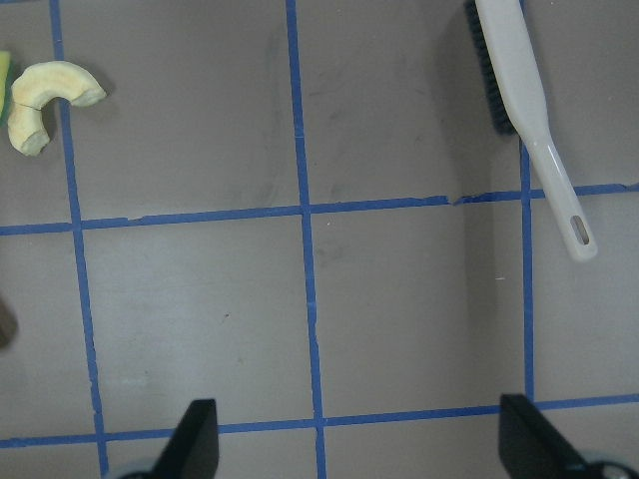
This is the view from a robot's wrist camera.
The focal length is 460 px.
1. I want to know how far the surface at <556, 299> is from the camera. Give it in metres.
About 0.511 meters from the camera.
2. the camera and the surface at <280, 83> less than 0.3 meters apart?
No
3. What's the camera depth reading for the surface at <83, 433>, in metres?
About 0.515 meters.
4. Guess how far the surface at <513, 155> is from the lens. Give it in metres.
Maybe 0.494 meters.
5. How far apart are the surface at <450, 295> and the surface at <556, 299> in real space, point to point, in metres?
Roughly 0.119 meters.
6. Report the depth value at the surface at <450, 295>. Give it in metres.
Around 0.508 meters.
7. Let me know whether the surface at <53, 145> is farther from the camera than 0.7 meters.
No
